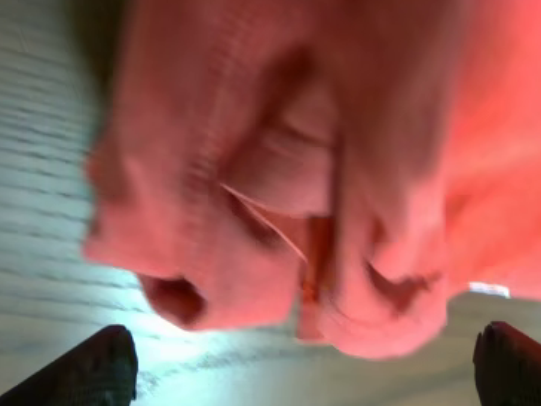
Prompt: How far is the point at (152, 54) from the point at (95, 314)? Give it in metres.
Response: 0.097 metres

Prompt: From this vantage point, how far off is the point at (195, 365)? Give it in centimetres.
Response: 18.4 centimetres

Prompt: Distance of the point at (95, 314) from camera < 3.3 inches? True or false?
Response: False

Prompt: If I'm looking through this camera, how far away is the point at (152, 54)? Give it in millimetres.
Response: 105 millimetres

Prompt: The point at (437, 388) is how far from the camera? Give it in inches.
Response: 8.7 inches

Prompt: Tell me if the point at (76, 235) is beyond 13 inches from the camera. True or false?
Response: False

